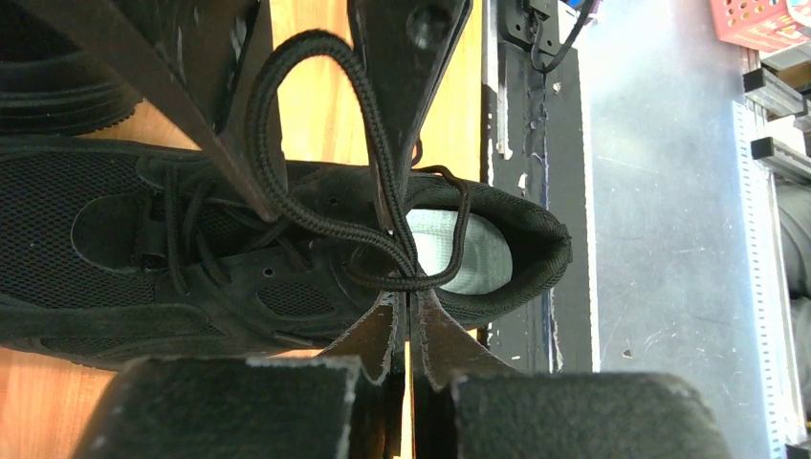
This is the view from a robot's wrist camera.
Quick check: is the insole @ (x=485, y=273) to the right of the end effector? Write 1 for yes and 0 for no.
1
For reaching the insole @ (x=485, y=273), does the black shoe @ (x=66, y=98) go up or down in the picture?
Down
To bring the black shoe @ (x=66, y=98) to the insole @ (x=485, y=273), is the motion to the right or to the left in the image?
Right
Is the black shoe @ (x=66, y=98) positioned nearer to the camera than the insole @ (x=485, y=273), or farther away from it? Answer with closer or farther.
Closer
